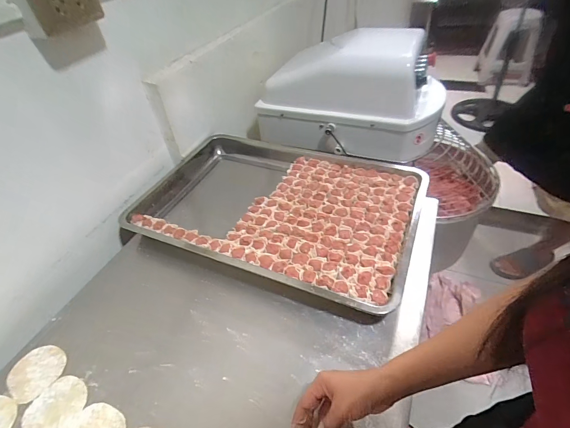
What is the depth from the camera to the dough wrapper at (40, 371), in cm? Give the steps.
Edge pixels: (10, 394), (61, 348)
True span parallel to the image plane ≈ 10.9 cm
Apparent span = √((61 − 10)² + (394 − 348)²) = 69 px
Focal length ≈ 320 px
Distance from the camera = focal length × true span / apparent span = 320 × 10.9 / 69 = 50.6 cm
